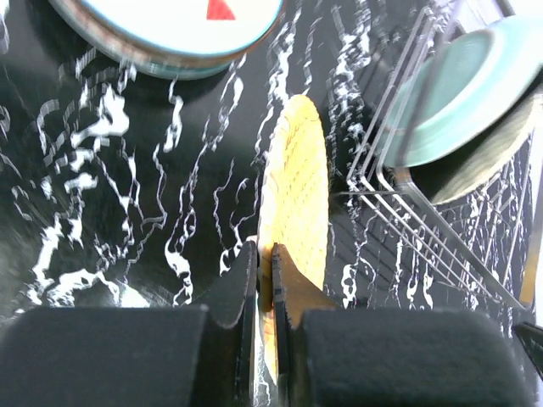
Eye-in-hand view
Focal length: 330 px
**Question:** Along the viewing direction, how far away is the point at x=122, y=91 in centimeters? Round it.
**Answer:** approx. 29 centimetres

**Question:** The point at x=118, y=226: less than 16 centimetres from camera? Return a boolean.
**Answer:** false

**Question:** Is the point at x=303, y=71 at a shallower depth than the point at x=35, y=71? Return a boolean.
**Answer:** false

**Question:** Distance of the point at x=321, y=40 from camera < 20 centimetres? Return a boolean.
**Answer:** false

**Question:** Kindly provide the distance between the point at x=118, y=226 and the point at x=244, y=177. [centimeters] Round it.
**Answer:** approx. 13 centimetres

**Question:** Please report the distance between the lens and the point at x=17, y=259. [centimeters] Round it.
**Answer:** approx. 24 centimetres

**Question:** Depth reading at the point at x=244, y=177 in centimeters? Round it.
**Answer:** approx. 35 centimetres

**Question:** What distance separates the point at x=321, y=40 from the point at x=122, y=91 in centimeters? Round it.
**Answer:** approx. 27 centimetres

